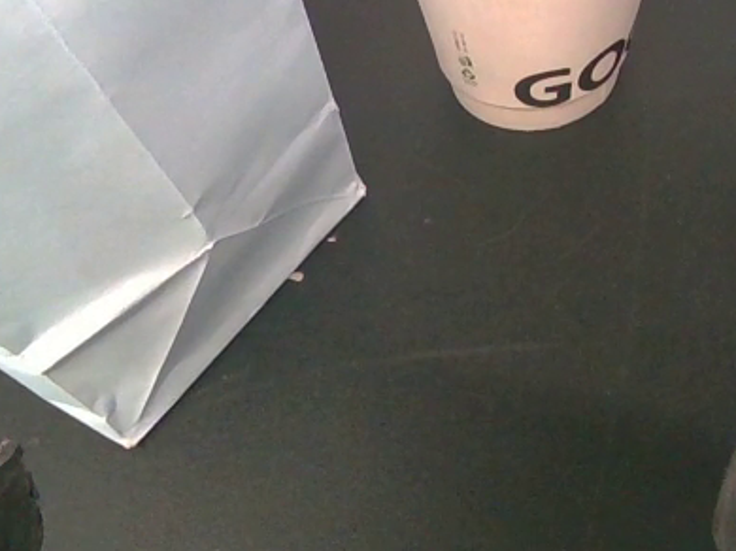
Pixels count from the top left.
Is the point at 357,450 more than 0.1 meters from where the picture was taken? Yes.
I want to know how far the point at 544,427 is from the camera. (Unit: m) 0.206
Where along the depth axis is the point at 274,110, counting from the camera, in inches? 7.5
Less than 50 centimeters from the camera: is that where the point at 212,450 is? Yes.
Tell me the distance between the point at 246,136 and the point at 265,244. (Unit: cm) 4.2
